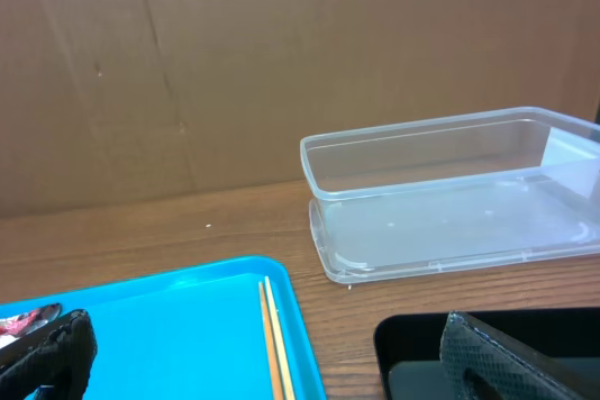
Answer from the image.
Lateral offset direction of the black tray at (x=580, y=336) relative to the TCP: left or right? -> Right, that's it.
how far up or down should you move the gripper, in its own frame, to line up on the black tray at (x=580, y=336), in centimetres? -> Move 12.6 cm down.
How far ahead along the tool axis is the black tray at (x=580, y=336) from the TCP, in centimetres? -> About 12.2 cm.
